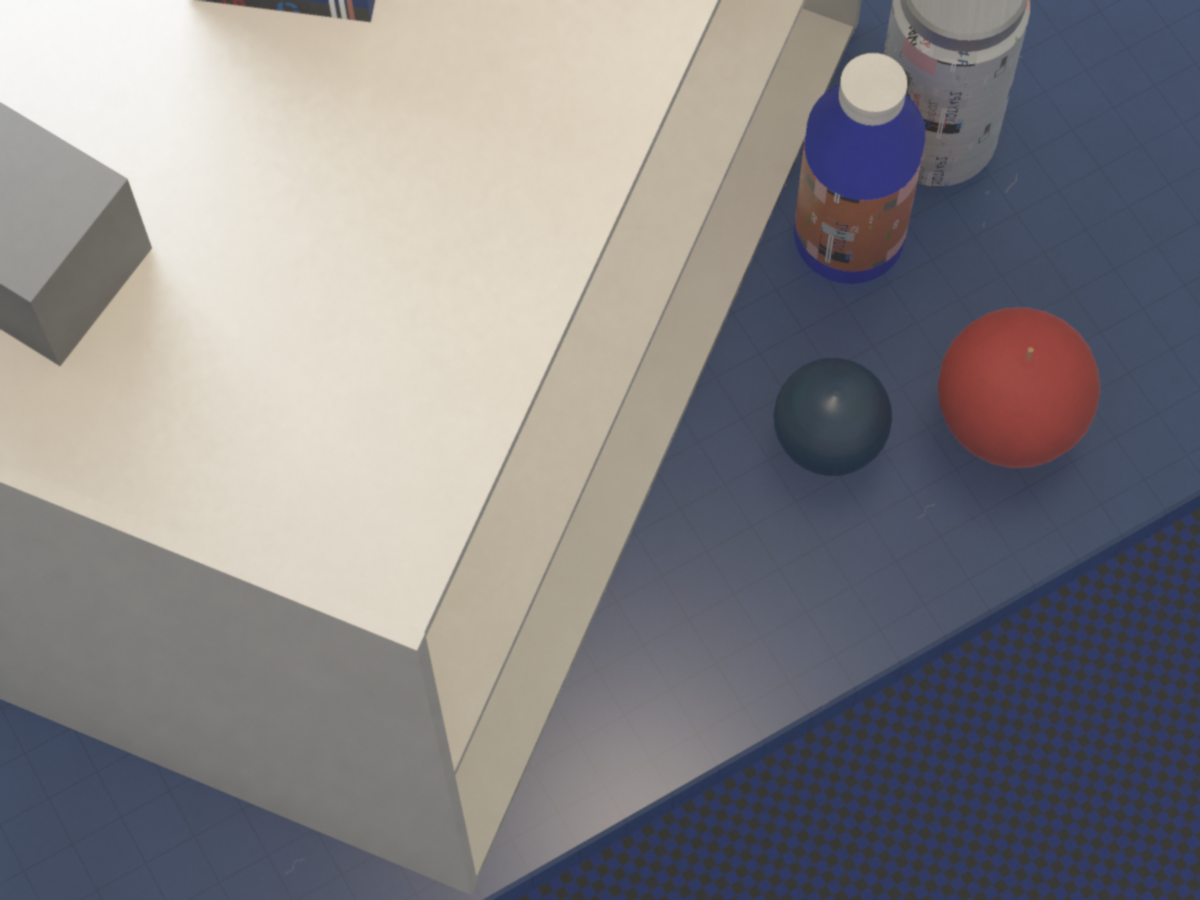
hey which is further back, pixel [1154, 899] or the ball located at [832, 416]
(A) the ball located at [832, 416] (B) pixel [1154, 899]
B

I'd like to know which is nearer the camera: pixel [583, 805] or pixel [161, 89].
(A) pixel [161, 89] (B) pixel [583, 805]
A

Say whether pixel [593, 510] is located less than 3 m from the camera that shot this.
(A) No (B) Yes
B

Which is closest to the camera between pixel [211, 72] and the bottle located at [859, 172]?
(A) the bottle located at [859, 172] (B) pixel [211, 72]
B

Give the depth of pixel [594, 574] relative to the camera.
(A) 8.27 m (B) 1.39 m (C) 2.52 m (D) 4.57 m
B

Compute the depth of pixel [594, 585] in camera coordinates.
(A) 2.38 m (B) 1.39 m
B

Calculate the distance from the bottle located at [859, 172] to the ball located at [832, 416].
(A) 0.24 m (B) 0.12 m
B

